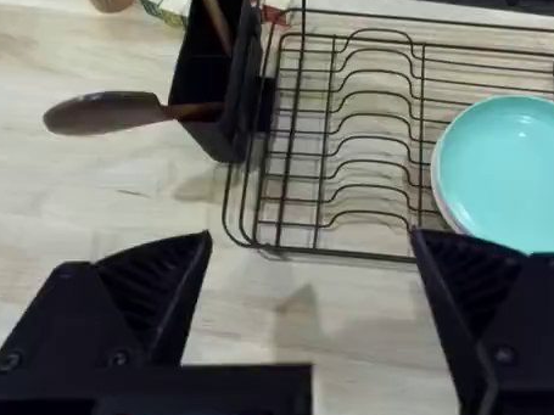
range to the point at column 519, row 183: 441 millimeters
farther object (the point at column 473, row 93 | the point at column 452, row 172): the point at column 473, row 93
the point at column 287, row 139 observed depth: 519 millimeters
